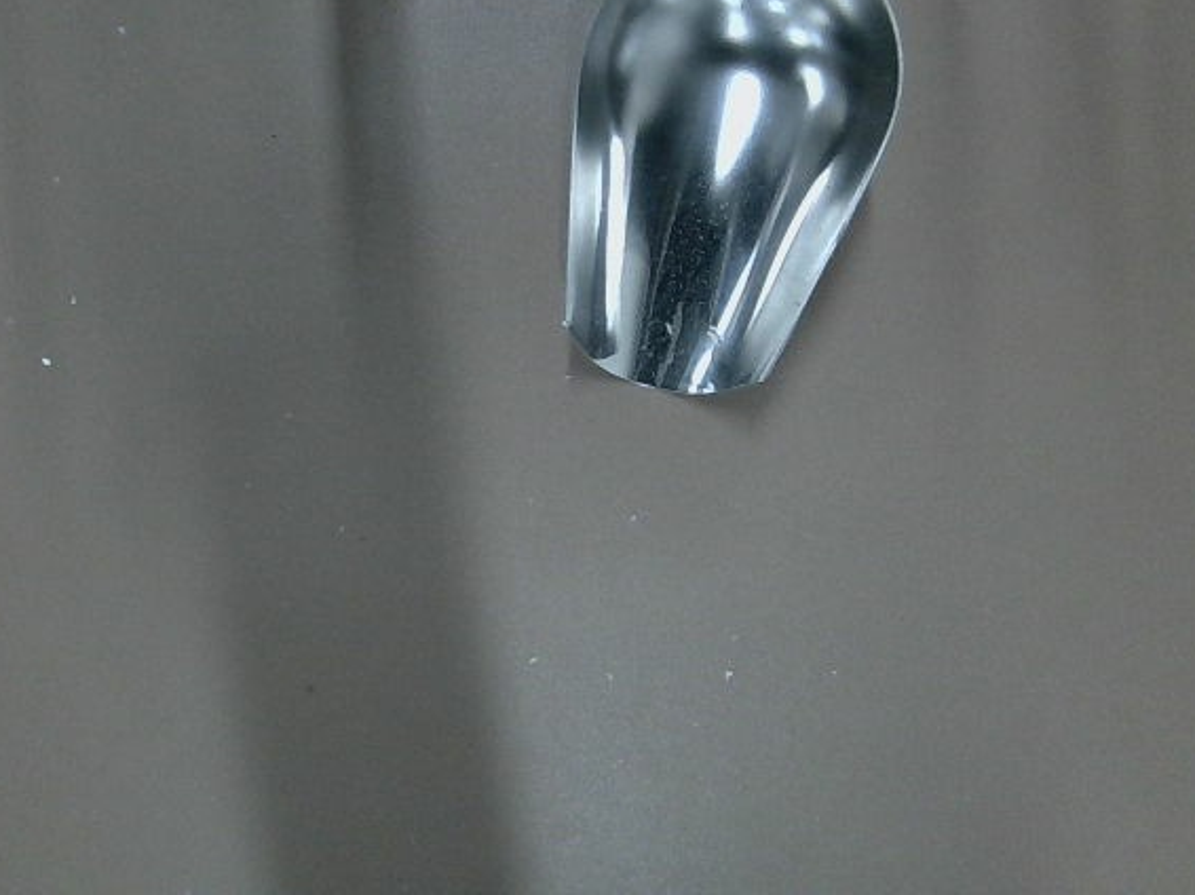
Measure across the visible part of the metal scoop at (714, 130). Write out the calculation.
True size ≈ 9.5 cm
Edge pixels: (579, 97), (872, 170)
Size in the image = √((872 − 579)² + (170 − 97)²) = 302 px
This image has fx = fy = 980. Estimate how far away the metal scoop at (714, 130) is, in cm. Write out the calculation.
Distance from the camera = focal length × true size ÷ size in the image = 980 × 9.5 ÷ 302 = 30.8 cm
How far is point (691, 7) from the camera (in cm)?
30.4
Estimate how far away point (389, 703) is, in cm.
34.1
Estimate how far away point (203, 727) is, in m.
0.343
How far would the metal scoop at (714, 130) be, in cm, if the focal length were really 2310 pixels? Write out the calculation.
Distance from the camera = focal length × true size ÷ size in the image = 2310 × 9.5 ÷ 302 = 72.7 cm
